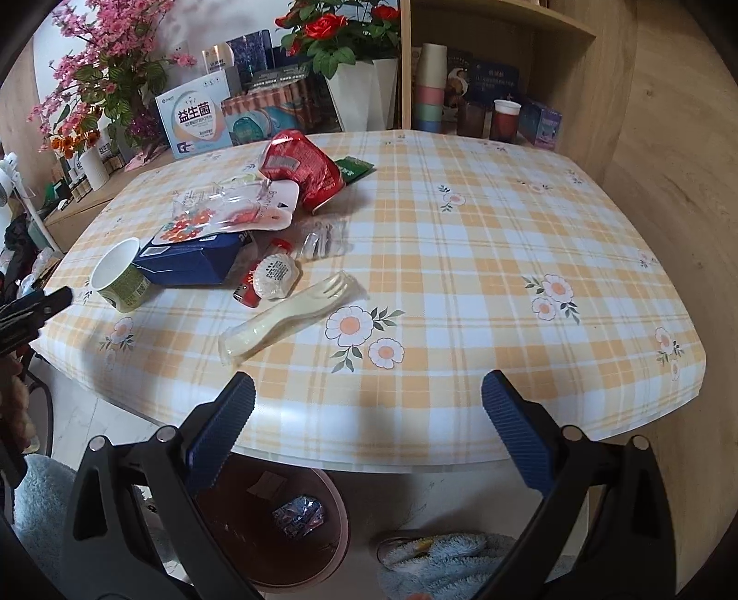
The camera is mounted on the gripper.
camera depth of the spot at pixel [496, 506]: 477 mm.
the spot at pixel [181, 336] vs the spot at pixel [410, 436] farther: The spot at pixel [181, 336].
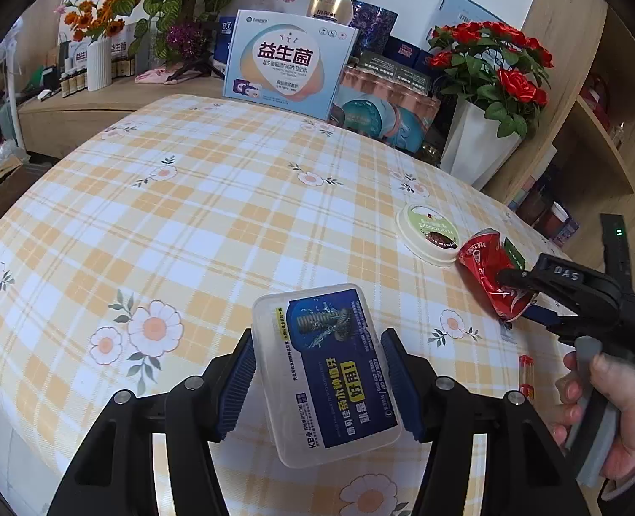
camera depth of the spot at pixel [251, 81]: 490 mm.
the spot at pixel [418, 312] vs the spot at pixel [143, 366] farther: The spot at pixel [418, 312].
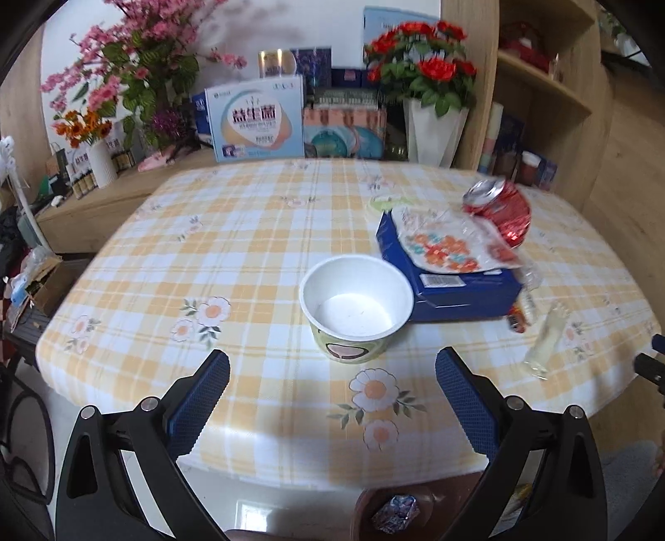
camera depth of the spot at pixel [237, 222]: 361 mm.
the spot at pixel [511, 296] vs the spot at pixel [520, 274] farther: The spot at pixel [520, 274].
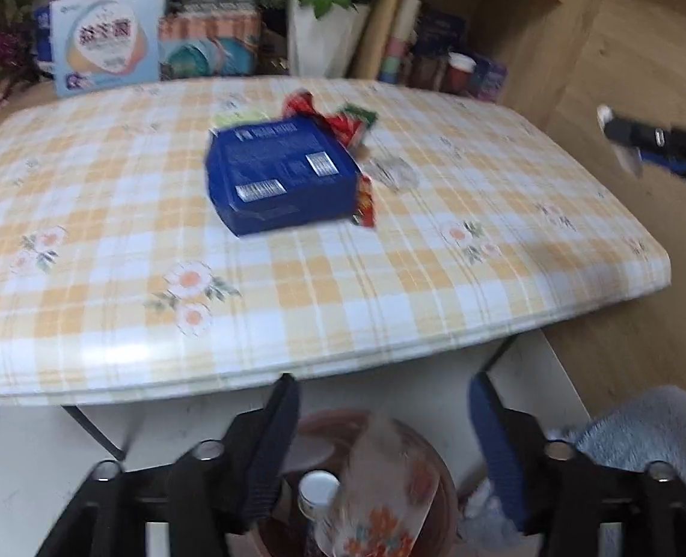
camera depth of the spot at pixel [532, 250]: 391 mm.
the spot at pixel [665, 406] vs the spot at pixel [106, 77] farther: The spot at pixel [106, 77].
